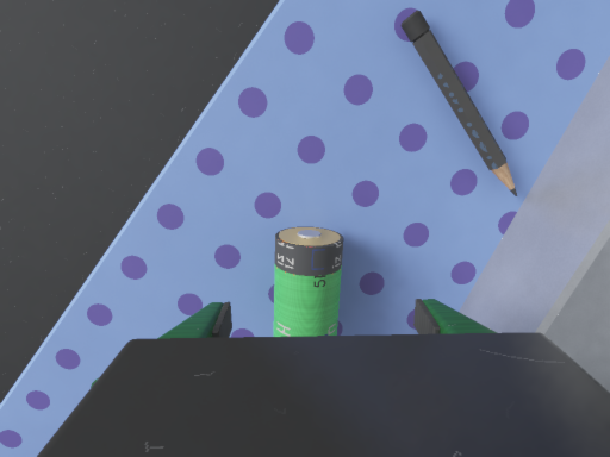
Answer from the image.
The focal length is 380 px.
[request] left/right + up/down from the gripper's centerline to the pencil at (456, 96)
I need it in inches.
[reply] In the wrist camera view, aligning the jaws with the pencil at (456, 96) takes a move of 2.5 inches right and 3.0 inches up.
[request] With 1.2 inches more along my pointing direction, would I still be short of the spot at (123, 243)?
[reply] Yes.
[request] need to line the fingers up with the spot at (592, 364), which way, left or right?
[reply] Relative to the gripper, the spot at (592, 364) is on the right.
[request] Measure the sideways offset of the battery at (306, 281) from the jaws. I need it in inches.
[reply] The arm's lateral step to align the jaws with the battery at (306, 281) is 0.2 inches left.
